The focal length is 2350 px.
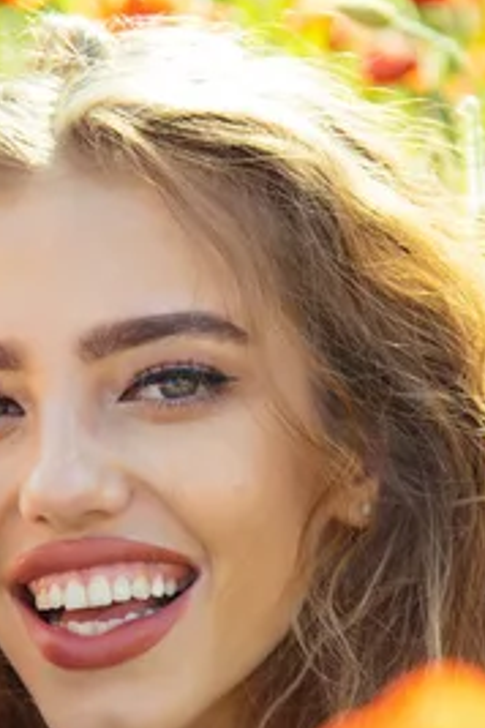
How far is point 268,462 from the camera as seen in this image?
1565 millimetres

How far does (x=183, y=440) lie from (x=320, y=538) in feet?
0.52

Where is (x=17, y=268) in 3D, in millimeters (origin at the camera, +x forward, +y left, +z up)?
(1579, 151, 64)

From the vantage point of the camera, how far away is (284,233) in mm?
1657

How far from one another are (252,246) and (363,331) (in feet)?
0.36

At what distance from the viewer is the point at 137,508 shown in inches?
58.9

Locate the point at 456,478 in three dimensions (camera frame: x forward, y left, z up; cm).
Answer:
(169, -15, -8)

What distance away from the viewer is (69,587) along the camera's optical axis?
150cm

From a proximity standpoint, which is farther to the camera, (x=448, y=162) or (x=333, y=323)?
(x=448, y=162)

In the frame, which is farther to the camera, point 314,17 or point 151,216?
point 314,17

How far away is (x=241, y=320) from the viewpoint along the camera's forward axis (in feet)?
5.24

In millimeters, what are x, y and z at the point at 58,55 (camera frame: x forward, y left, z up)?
(1826, 142, 238)

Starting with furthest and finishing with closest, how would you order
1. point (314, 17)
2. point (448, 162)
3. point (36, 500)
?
point (314, 17), point (448, 162), point (36, 500)

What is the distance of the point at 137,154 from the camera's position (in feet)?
5.34

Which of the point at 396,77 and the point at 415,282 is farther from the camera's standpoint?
the point at 396,77

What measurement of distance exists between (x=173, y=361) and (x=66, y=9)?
177 cm

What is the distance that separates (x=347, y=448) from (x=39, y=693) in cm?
27

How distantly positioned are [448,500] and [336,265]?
186 mm

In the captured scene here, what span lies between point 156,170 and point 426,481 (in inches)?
11.8

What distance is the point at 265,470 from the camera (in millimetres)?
1560

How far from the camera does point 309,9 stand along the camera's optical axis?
2306 millimetres

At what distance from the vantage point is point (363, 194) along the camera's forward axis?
1.71 m

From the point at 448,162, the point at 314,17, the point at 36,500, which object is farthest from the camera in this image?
the point at 314,17
